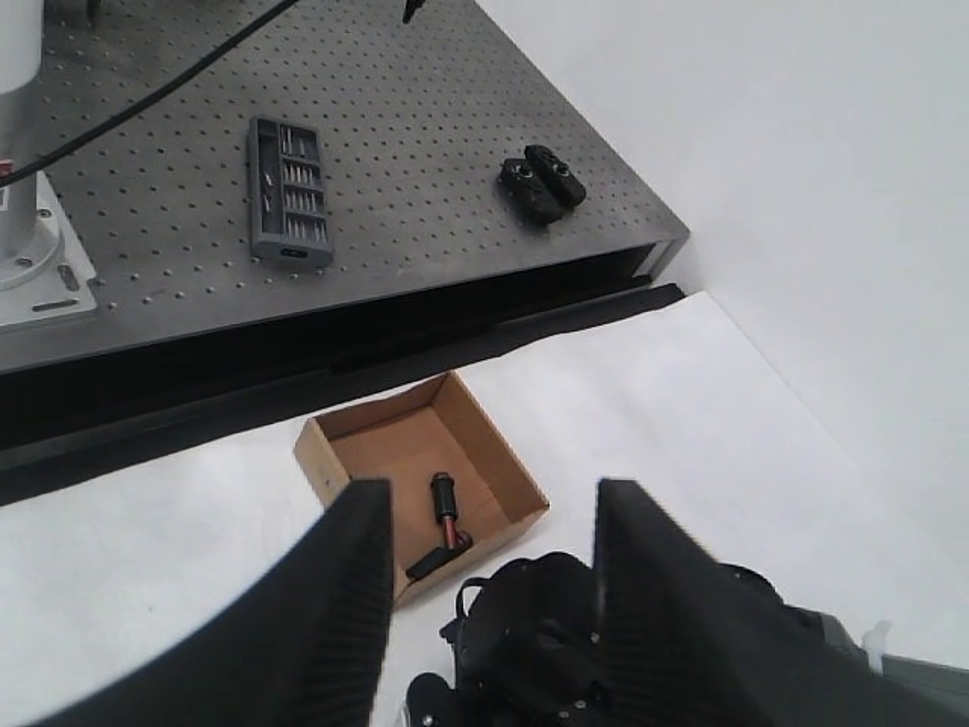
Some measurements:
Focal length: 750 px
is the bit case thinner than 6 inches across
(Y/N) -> Y
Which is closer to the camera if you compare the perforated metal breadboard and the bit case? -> the bit case
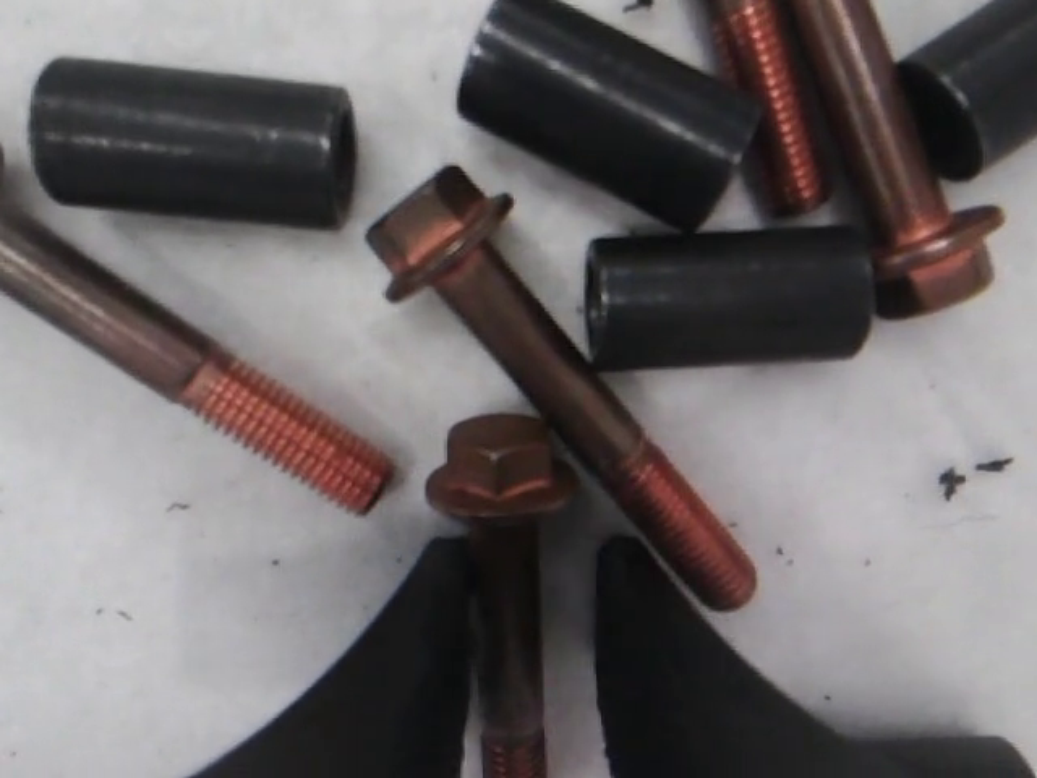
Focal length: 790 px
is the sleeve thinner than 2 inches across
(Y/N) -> Y
